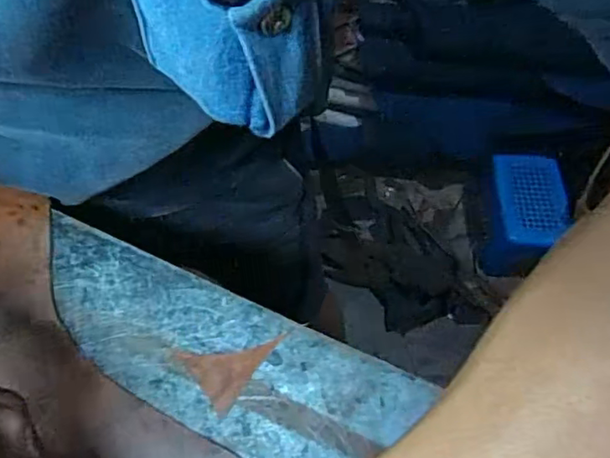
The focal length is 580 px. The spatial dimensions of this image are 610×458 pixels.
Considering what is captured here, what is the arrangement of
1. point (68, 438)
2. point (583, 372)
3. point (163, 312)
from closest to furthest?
point (583, 372), point (68, 438), point (163, 312)

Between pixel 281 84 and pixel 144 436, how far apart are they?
9.38 inches

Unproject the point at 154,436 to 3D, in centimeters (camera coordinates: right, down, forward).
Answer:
(-8.8, 12.2, 34.0)

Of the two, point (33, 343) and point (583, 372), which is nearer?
point (583, 372)

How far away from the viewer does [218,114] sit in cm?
21.2

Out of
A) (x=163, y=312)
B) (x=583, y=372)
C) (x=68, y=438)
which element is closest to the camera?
(x=583, y=372)

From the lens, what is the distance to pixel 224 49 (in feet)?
0.60

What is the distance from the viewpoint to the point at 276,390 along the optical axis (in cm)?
35.5

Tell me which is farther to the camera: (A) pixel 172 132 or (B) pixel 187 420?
(B) pixel 187 420

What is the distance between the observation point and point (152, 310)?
37.1 centimetres

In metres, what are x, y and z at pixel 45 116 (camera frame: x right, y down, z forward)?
(-0.119, -0.052, 0.265)

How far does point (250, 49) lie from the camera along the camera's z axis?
0.18 meters

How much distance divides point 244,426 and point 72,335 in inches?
4.78

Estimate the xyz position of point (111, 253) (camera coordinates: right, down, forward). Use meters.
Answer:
(-0.128, 0.016, 0.383)

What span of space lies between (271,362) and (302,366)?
19 millimetres

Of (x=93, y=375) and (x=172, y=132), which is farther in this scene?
(x=93, y=375)

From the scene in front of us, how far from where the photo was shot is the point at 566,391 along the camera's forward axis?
0.480ft

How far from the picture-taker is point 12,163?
34.5 cm

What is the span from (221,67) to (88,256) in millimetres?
235

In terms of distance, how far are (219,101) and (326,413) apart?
21.9cm

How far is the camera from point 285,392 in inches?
13.96

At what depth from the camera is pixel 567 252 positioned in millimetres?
160
